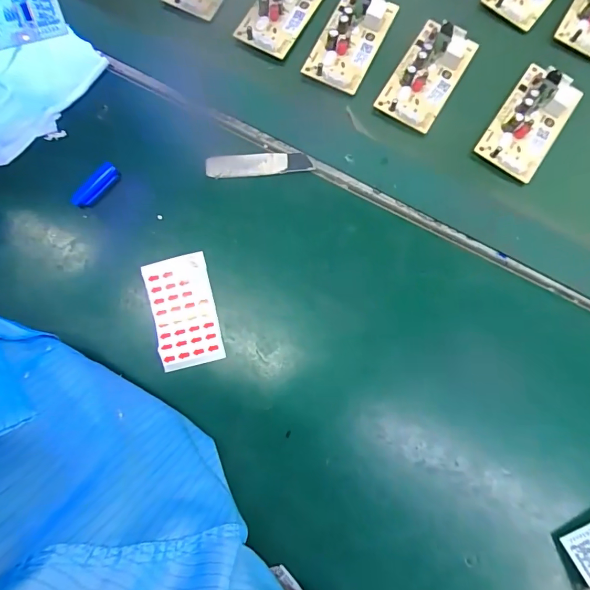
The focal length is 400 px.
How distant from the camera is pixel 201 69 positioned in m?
0.40

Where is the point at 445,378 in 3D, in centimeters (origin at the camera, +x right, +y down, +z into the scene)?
(12.3, 6.8, 32.8)

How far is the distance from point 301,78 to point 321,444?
12.95 inches

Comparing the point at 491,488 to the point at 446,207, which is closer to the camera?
the point at 491,488

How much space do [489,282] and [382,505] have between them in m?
0.20

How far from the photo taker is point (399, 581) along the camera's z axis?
298mm

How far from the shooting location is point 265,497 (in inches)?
12.27

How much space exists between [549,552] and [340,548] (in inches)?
6.03

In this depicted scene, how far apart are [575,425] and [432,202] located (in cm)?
21.2

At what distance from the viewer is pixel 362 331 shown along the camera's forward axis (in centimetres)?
34.2

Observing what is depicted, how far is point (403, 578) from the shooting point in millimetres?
299

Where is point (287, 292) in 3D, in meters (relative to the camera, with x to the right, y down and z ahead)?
(-0.006, -0.003, 0.353)

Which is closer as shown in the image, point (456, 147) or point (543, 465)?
point (543, 465)

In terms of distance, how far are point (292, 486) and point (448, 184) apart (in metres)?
0.28

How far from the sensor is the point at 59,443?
213 millimetres

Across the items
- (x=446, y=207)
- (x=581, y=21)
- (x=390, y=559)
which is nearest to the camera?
(x=390, y=559)

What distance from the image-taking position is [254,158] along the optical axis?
0.36m

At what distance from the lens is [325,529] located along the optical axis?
0.31 metres

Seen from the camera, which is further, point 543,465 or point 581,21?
point 581,21

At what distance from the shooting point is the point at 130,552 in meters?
0.18

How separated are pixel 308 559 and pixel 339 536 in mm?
28

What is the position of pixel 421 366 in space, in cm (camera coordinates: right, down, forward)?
(10.4, 5.8, 33.0)

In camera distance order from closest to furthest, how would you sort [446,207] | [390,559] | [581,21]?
[390,559] < [446,207] < [581,21]
